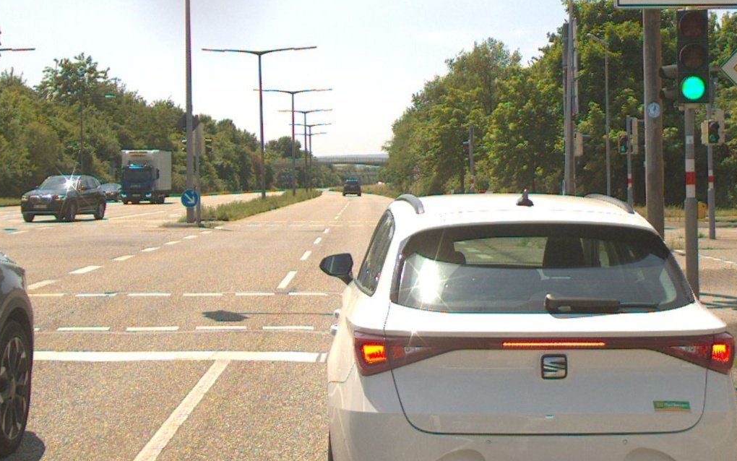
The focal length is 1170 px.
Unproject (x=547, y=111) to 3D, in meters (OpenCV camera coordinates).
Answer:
(9.71, -6.15, 62.99)

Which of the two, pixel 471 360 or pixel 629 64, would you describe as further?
pixel 629 64

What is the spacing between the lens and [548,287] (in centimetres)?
444

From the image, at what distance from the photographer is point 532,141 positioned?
6352 cm

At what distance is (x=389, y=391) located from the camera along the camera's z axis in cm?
434

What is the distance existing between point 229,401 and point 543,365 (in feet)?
14.3

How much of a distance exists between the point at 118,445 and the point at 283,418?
3.96 ft

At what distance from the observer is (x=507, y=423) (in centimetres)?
419

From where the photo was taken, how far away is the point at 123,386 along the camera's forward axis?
882 centimetres

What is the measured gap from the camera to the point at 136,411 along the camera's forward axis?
792cm

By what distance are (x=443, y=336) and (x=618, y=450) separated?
746mm

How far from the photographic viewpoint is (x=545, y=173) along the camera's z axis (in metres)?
63.1

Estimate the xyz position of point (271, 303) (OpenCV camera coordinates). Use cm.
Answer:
(-123, 87, 1487)

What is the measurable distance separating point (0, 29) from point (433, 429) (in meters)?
38.2

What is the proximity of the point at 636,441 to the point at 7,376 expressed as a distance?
3770 mm

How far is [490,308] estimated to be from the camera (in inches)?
169

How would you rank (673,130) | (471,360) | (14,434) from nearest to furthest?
(471,360) < (14,434) < (673,130)

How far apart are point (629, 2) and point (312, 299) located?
19.6 ft

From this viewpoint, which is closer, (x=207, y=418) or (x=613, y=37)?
(x=207, y=418)

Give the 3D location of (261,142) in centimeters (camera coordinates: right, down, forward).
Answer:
(-639, -498, 6956)

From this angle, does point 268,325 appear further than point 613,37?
No

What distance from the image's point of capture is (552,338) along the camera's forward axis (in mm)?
4288

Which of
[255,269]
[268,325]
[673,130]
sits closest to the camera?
[268,325]
